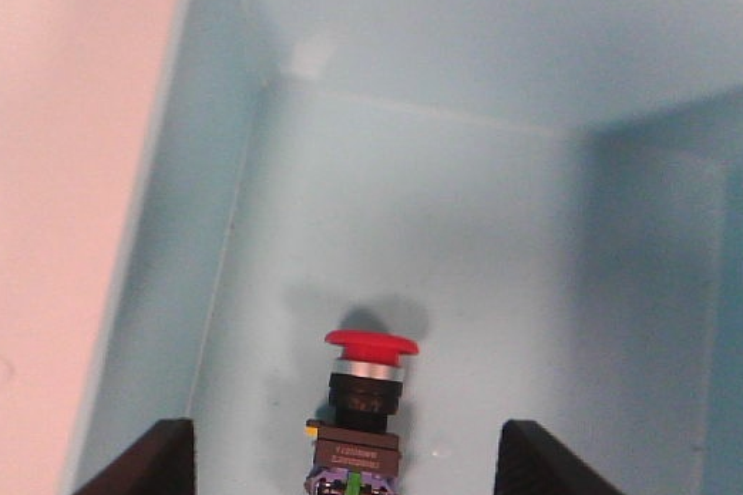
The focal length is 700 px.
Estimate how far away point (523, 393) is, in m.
0.307
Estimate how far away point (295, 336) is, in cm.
30.9
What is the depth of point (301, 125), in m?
0.324
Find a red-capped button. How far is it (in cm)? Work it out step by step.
Pixel: (363, 346)
Opposite edges: (326, 340), (416, 354)
Apparent size = √((416 − 326)² + (354 − 340)²) = 91 px
True size ≈ 3.6 cm
Distance from the camera = focal length × true size ÷ apparent size = 700 × 3.6 ÷ 91 = 27.7 cm
